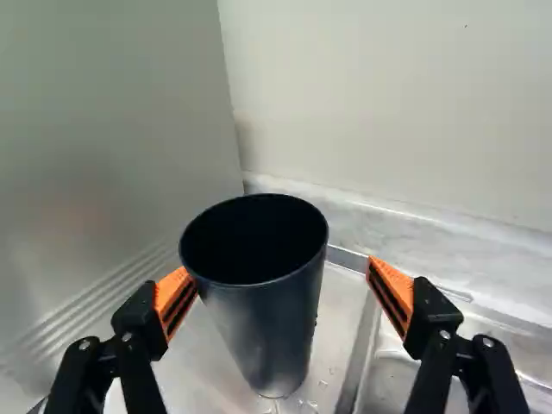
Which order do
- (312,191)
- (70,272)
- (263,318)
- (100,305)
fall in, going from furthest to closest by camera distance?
(312,191) > (100,305) > (70,272) > (263,318)

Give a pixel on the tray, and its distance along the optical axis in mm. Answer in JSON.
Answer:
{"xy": [341, 302], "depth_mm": 266}

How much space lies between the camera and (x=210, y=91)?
0.782 ft

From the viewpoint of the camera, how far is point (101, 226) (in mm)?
174

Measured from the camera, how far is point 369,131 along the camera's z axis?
27.0 centimetres

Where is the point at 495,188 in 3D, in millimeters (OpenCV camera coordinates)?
(245, -32, 235)

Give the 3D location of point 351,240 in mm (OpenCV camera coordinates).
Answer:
(106, 38, 328)

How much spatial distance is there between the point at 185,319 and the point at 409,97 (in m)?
0.37

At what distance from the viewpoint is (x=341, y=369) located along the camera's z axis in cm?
20.1

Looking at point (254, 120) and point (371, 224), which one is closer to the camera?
point (371, 224)

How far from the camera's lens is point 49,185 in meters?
0.14

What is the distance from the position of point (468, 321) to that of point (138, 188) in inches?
15.41

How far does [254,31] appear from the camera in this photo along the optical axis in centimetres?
27.4

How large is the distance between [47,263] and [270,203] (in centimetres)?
17.0

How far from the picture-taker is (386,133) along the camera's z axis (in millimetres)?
262

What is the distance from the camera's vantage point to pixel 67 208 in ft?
0.49

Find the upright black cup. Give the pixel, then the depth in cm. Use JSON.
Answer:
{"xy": [266, 331], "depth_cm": 11.4}

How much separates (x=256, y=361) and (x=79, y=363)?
0.10 meters

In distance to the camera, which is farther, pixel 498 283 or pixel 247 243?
pixel 498 283
